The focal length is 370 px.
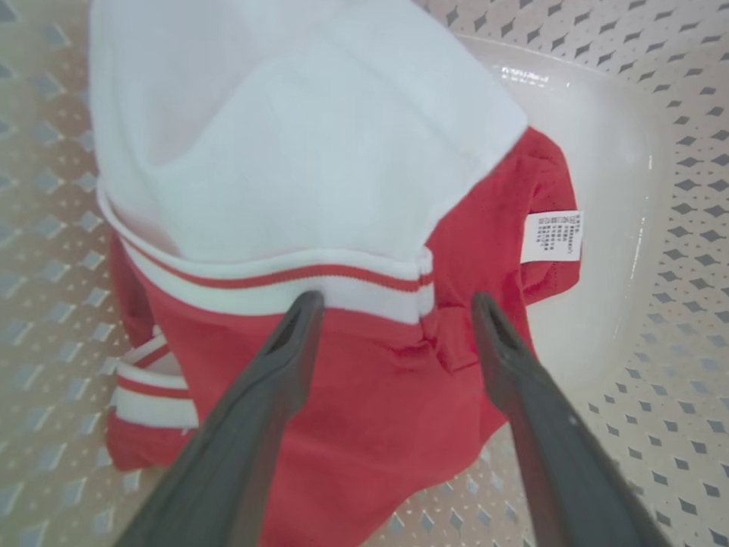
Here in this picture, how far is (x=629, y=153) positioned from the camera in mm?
197

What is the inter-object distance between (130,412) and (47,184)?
78 mm

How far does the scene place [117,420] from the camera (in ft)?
0.429

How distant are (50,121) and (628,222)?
0.857 ft

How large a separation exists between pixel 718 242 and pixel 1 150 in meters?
0.270

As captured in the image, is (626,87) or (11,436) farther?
(626,87)

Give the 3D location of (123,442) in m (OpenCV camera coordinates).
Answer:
(-0.082, 0.058, 0.127)

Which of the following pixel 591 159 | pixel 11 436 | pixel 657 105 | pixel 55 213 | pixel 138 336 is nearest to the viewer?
pixel 11 436

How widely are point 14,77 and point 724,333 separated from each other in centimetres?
27.5

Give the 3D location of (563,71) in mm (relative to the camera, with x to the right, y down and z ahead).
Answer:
(111, -114, 198)

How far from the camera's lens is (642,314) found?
0.621ft

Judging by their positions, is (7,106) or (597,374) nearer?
(7,106)

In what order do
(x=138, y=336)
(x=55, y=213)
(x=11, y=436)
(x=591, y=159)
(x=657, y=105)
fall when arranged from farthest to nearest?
(x=591, y=159) → (x=657, y=105) → (x=138, y=336) → (x=55, y=213) → (x=11, y=436)

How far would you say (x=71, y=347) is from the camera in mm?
124

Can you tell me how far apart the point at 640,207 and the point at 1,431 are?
28.1cm

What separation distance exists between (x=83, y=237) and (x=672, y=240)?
263 millimetres

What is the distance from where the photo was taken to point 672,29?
5.95 inches

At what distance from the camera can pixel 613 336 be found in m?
0.200

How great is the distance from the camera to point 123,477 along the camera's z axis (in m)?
0.124

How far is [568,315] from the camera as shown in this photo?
0.212 m

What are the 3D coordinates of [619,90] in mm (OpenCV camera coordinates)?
(140, -102, 192)

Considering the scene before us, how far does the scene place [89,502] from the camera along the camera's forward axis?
4.35 inches
